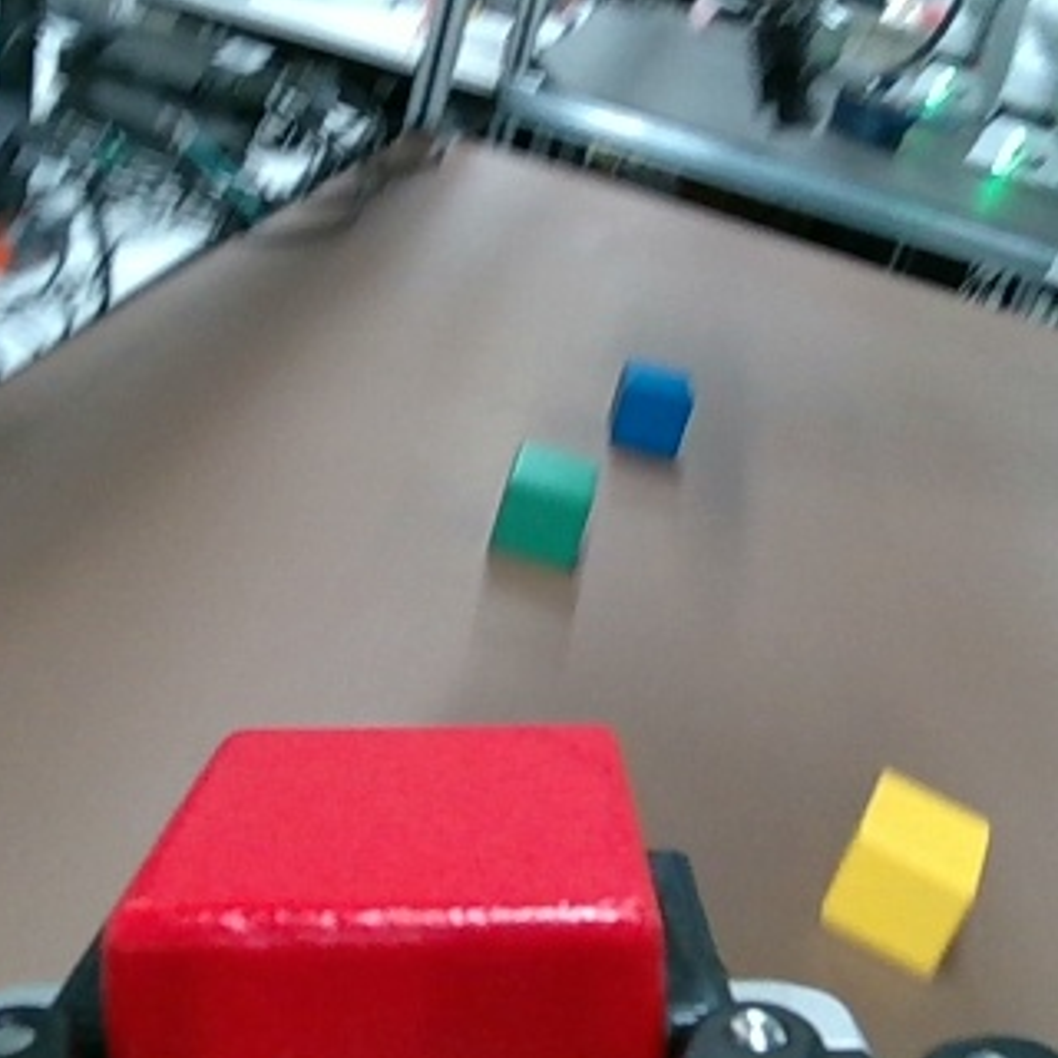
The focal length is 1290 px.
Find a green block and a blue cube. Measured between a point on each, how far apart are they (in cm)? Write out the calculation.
Green block: pixel (553, 487), depth ≈ 72.5 cm
Blue cube: pixel (656, 401), depth ≈ 89.8 cm
Difference across the image ≈ 9.6 cm
Depth difference = 89.8 - 72.5 = 17.3 cm
Distance = sqrt(difference across the image^2 + depth difference^2) = sqrt(9.6^2 + 17.3^2) = 19.8 cm
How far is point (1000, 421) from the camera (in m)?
1.210
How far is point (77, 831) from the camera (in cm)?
47.4
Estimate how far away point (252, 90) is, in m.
1.408
